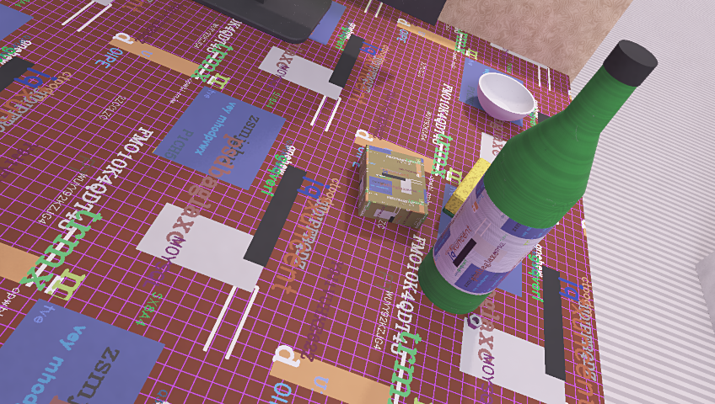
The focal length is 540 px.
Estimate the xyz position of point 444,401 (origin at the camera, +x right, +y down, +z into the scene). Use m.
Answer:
(0.080, 0.182, 0.492)

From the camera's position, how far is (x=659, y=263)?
186.0cm

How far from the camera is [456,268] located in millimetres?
515

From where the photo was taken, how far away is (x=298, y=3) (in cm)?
83.8

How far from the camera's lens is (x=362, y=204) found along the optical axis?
59.7 centimetres

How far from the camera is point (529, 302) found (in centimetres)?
60.1

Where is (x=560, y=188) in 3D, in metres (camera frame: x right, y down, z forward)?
(0.158, -0.011, 0.421)

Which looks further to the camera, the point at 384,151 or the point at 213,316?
the point at 384,151

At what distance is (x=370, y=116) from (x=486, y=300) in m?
0.292

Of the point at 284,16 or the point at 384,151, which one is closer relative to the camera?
the point at 384,151

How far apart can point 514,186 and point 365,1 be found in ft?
2.000

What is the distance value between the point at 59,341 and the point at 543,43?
870 mm

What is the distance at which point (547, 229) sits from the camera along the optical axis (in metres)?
0.460

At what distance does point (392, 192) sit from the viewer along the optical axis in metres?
0.606

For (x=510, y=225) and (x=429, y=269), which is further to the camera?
(x=429, y=269)

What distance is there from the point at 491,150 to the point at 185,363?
1.661ft

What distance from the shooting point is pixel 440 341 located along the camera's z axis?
53.2 centimetres
